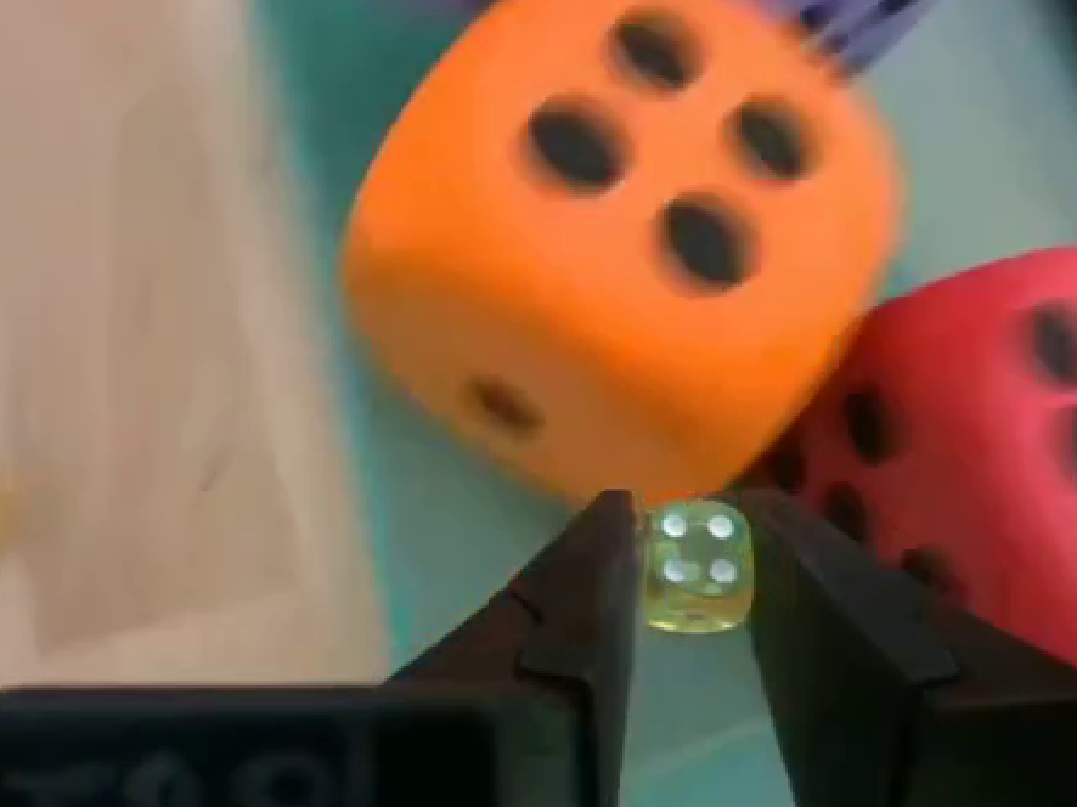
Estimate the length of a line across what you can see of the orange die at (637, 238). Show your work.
Actual size: about 7.7 cm
Edge pixels: (431, 73), (818, 383)
Apparent size = sqrt((818 - 431)^2 + (383 - 73)^2) = 496 px
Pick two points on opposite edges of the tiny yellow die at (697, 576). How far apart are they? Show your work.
Actual size: about 1.6 cm
Edge pixels: (697, 499), (697, 633)
Apparent size = 633 - 499 = 134 px
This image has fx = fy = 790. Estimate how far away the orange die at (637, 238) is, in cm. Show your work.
Distance from the camera = focal length * actual size / apparent size = 790 * 7.7 / 496 = 12.3 cm
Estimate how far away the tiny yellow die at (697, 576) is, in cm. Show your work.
Distance from the camera = focal length * actual size / apparent size = 790 * 1.6 / 134 = 9.4 cm
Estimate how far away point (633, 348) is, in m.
0.12
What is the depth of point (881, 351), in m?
0.15
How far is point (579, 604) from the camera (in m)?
0.07
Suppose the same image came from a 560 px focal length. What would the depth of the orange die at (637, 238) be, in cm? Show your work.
Distance from the camera = focal length * actual size / apparent size = 560 * 7.7 / 496 = 8.7 cm
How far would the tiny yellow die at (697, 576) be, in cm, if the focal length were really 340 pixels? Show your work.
Distance from the camera = focal length * actual size / apparent size = 340 * 1.6 / 134 = 4.1 cm
